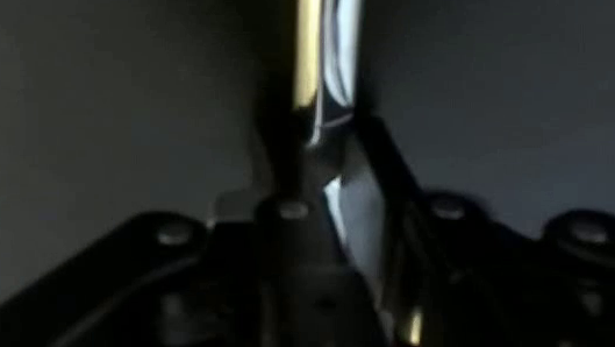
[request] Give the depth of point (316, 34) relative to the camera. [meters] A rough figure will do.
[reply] 0.16 m, roughly.
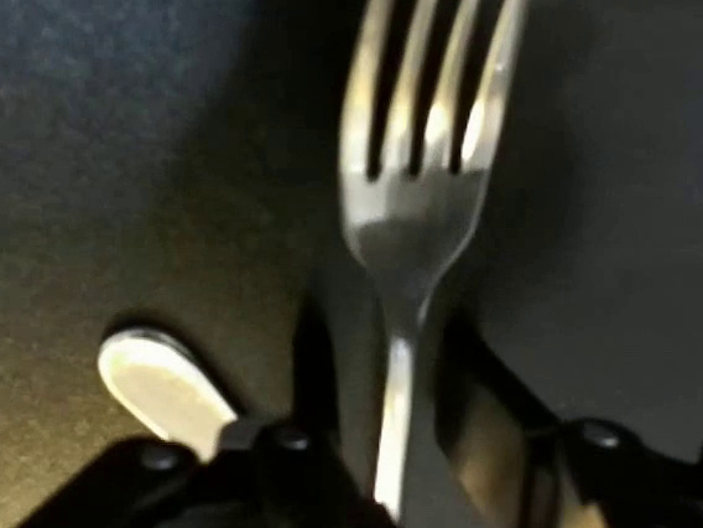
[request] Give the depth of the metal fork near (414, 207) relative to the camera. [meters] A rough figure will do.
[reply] 0.15 m, roughly.
